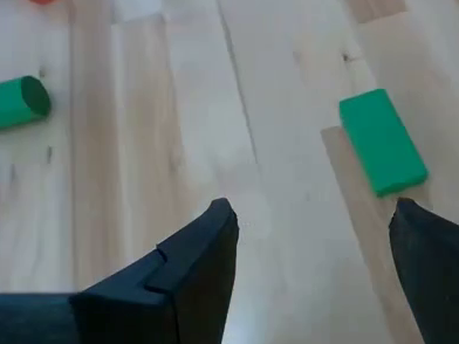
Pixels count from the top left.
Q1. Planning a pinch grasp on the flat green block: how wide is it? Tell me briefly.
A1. 3.2 centimetres

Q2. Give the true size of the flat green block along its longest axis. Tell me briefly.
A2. Roughly 6.3 centimetres at its longest.

